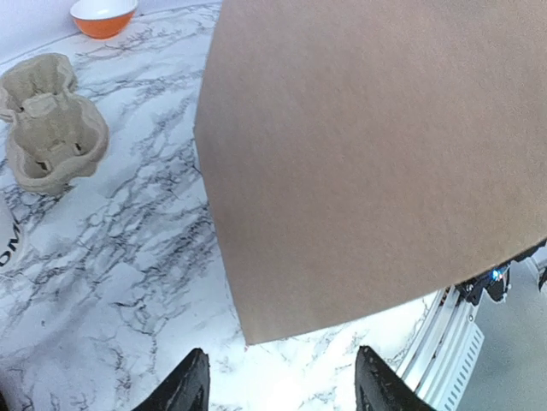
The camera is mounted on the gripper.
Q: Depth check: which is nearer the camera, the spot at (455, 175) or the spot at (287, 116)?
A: spot at (455, 175)
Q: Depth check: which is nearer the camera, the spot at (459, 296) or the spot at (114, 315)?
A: spot at (114, 315)
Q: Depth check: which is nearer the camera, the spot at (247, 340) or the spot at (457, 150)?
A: spot at (457, 150)
